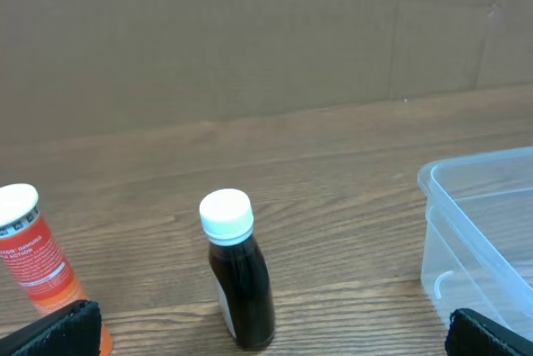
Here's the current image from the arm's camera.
[request] Is the gripper going to be short of the orange Redoxon tube @ x=0, y=215 even after moving 6.8 in in the direction it points? Yes or no?
[reply] No
[request] Lateral shift needed to align the end effector with the orange Redoxon tube @ x=0, y=215? Use inches. Number only. Count left as positive.
[reply] 5.3
[request] What distance is the container @ x=526, y=248 from the robot's fingertips? Use inches. Number only.
[reply] 11.1
